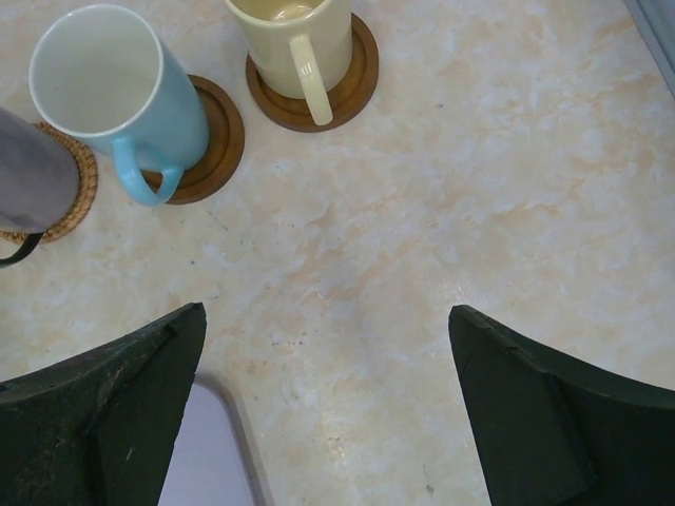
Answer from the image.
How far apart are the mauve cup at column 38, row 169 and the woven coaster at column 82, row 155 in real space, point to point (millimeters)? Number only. 59
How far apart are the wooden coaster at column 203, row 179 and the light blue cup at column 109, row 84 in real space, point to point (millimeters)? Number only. 90
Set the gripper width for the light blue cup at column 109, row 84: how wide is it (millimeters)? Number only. 71
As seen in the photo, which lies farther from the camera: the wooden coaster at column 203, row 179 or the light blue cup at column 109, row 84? wooden coaster
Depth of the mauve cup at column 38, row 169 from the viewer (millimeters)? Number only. 291
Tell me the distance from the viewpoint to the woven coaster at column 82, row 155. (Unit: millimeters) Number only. 346
